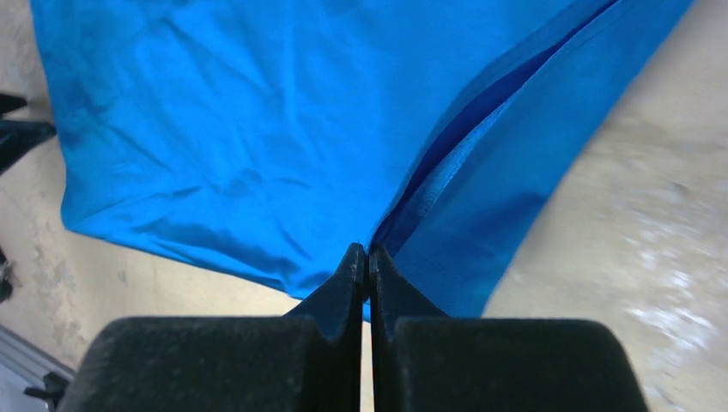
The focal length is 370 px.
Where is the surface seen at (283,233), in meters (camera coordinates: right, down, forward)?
(-0.060, 0.015, 0.254)

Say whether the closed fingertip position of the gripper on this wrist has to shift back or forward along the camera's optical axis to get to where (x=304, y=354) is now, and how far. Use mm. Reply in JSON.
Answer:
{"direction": "back", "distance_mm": 116}

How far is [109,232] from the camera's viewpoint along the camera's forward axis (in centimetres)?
33.3

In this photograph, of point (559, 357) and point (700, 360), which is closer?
point (559, 357)

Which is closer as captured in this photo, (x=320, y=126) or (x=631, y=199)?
(x=631, y=199)

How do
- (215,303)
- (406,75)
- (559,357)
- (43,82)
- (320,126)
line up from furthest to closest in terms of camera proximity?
(43,82) → (215,303) → (320,126) → (406,75) → (559,357)

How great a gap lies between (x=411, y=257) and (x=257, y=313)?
16.1cm

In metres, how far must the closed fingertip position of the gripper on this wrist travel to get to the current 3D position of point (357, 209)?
0.077

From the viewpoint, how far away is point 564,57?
151 millimetres

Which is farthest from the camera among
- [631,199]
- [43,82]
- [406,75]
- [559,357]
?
[43,82]

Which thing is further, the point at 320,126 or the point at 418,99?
the point at 320,126

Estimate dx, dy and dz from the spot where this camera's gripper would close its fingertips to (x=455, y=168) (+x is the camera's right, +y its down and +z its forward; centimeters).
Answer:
(3.9, -3.5, 1.6)

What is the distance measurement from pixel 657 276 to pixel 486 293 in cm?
7.7

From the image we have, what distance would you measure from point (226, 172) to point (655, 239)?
253 mm

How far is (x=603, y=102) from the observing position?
15.5 cm

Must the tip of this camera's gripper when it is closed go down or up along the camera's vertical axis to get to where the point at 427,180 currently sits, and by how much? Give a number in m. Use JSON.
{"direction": "up", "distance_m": 0.029}

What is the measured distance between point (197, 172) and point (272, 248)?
84 mm

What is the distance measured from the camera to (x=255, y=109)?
0.237 m

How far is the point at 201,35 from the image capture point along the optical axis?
0.787 feet

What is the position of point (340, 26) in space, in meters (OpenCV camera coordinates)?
(-0.016, -0.100, 0.199)

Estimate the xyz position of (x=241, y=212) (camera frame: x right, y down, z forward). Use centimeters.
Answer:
(-9.3, 0.0, 26.7)

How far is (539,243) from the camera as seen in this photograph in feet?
0.607

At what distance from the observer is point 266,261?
0.869 ft

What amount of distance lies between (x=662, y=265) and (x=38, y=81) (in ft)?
1.600

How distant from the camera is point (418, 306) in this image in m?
0.084

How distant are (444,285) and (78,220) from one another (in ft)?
1.146

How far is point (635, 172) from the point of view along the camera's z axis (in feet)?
0.524
